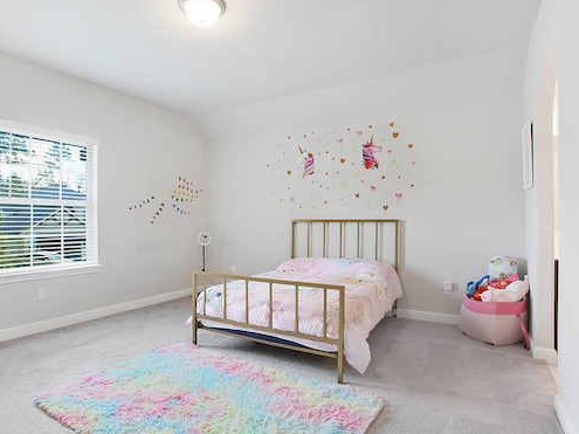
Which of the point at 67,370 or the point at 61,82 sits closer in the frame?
the point at 67,370

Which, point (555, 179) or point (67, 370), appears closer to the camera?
point (67, 370)

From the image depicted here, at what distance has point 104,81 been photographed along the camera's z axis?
148 inches

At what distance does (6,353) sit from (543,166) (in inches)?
177

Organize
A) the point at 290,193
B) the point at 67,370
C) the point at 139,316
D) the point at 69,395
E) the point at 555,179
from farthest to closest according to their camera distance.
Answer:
the point at 290,193
the point at 139,316
the point at 555,179
the point at 67,370
the point at 69,395

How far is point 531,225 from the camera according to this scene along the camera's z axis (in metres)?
3.26

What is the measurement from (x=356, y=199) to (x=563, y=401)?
276cm

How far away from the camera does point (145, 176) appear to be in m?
4.48

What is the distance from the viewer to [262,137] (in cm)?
510

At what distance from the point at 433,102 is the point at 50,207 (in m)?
4.17

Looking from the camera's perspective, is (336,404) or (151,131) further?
(151,131)

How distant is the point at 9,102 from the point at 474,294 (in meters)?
4.70

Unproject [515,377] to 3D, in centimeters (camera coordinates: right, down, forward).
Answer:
(156, 111, 264)

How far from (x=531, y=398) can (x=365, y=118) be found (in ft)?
10.3

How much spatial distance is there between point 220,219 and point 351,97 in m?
2.56

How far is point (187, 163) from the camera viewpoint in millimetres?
5164

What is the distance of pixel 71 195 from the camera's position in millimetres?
3756

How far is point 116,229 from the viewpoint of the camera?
413 cm

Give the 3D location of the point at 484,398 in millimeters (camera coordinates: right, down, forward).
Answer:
(1190, 1111, 2322)

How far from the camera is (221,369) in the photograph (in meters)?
2.59

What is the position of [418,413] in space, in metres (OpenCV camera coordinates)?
(0.72, 1.11, 2.12)

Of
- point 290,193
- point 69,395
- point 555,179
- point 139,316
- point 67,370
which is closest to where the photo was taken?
point 69,395

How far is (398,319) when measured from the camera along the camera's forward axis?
4118 mm
